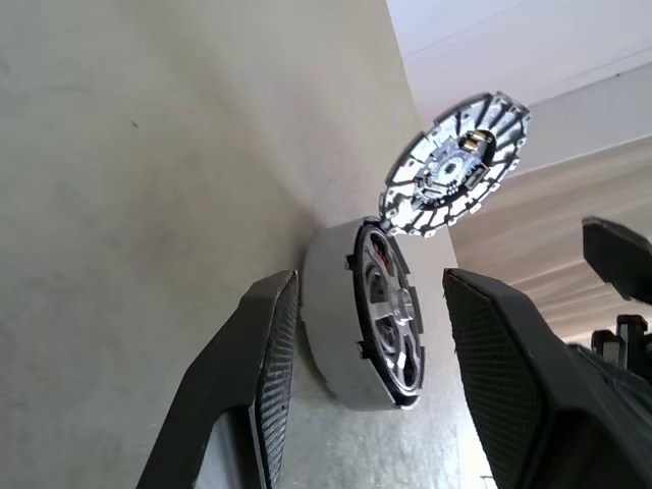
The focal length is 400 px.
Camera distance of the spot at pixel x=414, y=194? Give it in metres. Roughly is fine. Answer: About 0.18 metres from the camera.
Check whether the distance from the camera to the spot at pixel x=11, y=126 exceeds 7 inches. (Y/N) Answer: N
